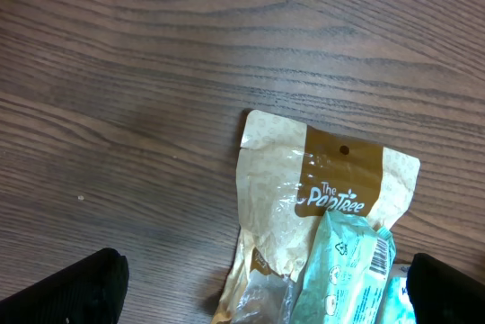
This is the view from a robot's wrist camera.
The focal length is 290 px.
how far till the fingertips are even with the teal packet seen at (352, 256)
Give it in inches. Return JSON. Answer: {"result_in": 3.2}
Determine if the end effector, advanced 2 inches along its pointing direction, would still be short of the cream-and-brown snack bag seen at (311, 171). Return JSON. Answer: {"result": true}
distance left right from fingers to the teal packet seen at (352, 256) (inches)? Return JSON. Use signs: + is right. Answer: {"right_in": 2.4}
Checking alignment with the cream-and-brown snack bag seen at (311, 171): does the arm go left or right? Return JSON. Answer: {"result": "right"}
